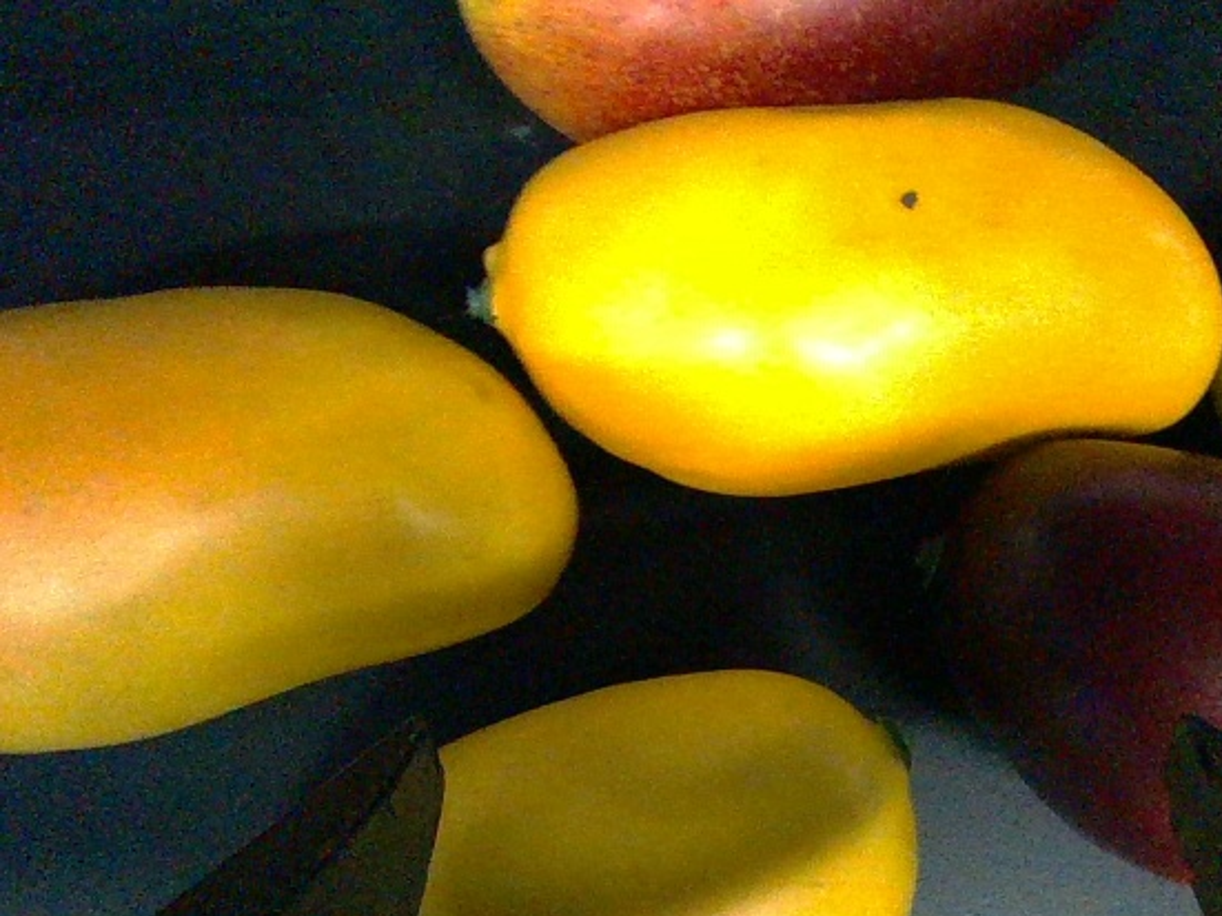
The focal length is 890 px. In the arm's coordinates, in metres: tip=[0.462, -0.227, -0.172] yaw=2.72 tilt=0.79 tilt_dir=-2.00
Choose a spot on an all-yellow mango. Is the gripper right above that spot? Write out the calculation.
All-yellow mango: at (666, 866)
Spot straight below the gripper: (768, 745)
Offset right in the picture ≈ -0.013 m
Offset up in the picture ≈ -0.015 m
Picture right, in the arm's axes = (cos(yaw), sin(yaw)) = (cos(2.72), sin(2.72)) = (-0.912, 0.409)
Picture up, in the arm's axes = (-sin(yaw), cos(yaw)) = (-0.409, -0.912)
Move = offset right × picture right + offset up × picture up = -0.013 × (-0.912, 0.409) + (-0.015) × (-0.409, -0.912) = (0.018, 0.008) m
Goal = tip + move = (0.462, -0.227) + (0.018, 0.008) = (0.480, -0.219) m
Length of the move = √(0.018² + 0.008²) = 0.01970 m
Lined up (within 0.02 m)? 0.01970 < 0.02, so yes
